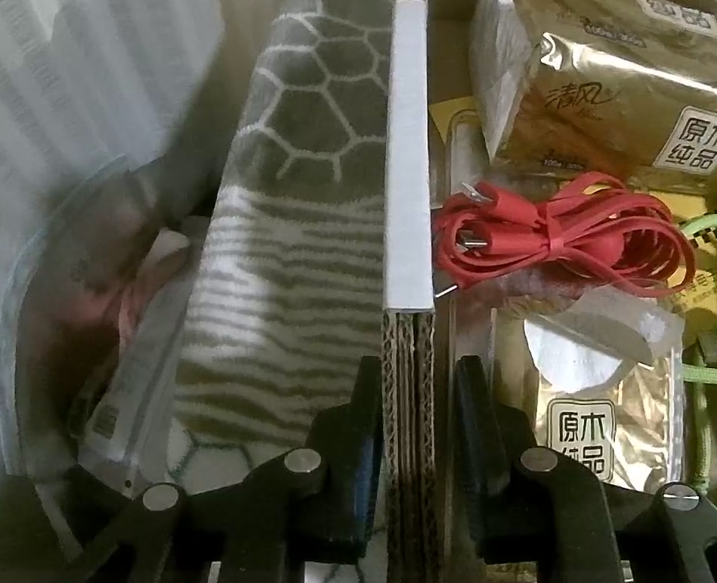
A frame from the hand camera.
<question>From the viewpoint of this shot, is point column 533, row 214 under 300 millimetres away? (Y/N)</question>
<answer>Y</answer>
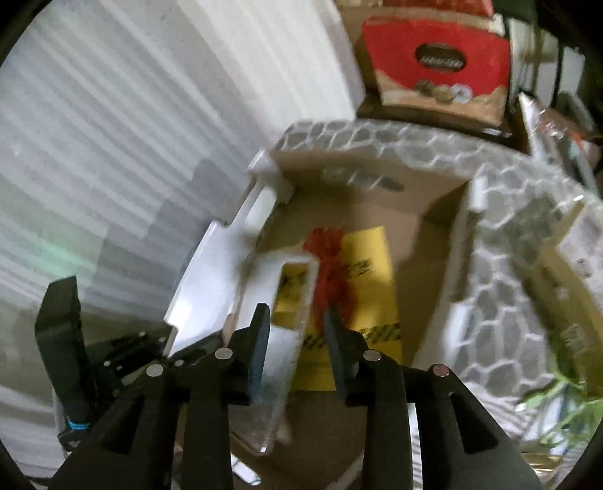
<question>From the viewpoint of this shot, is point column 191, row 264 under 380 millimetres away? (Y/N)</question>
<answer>Y</answer>
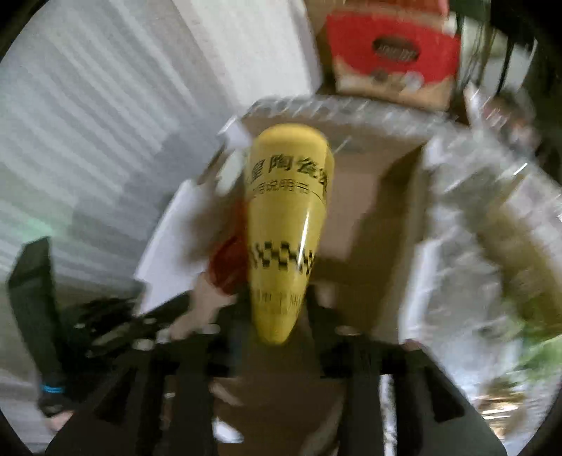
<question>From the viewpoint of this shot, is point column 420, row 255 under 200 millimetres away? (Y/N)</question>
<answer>Y</answer>
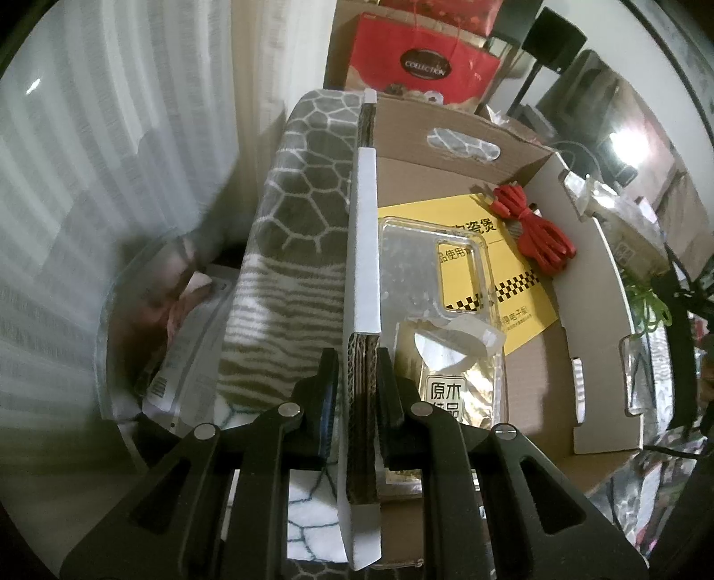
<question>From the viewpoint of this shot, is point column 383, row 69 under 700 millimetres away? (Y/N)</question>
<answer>Y</answer>
